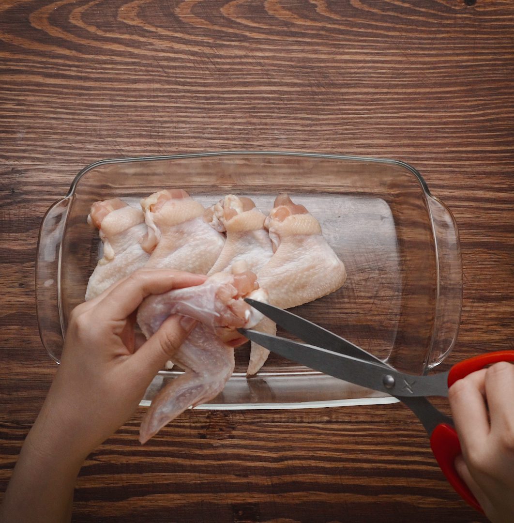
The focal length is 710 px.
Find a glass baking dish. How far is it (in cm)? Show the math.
Pixel: (352, 223)
Edges: (41, 226), (459, 283)
Apparent size = sqrt((459 - 41)**2 + (283 - 226)**2) = 422 px
True size ~ 39.8 cm
Distance from the camera = focal length * true size / apparent size = 710 * 39.8 / 422 = 67.0 cm
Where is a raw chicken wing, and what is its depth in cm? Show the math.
Pixel: (294, 266)
Edges: (254, 372), (307, 210)
Apparent size = sqrt((307 - 254)**2 + (372 - 210)**2) = 170 px
True size ~ 15.4 cm
Distance from the camera = focal length * true size / apparent size = 710 * 15.4 / 170 = 64.3 cm
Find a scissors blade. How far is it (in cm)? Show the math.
Pixel: (351, 367)
Edges: (238, 330), (446, 394)
Apparent size = sqrt((446 - 238)**2 + (394 - 330)**2) = 218 px
True size ~ 17.0 cm
Distance from the camera = focal length * true size / apparent size = 710 * 17.0 / 218 = 55.4 cm
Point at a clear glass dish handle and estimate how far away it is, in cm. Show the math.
Pixel: (445, 282)
Edges: (437, 364), (445, 205)
Apparent size = sqrt((445 - 437)**2 + (364 - 205)**2) = 159 px
True size ~ 14.3 cm
Distance from the camera = focal length * true size / apparent size = 710 * 14.3 / 159 = 63.9 cm
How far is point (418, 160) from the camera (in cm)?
69.3
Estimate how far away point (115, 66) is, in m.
0.702
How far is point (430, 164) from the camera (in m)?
0.692
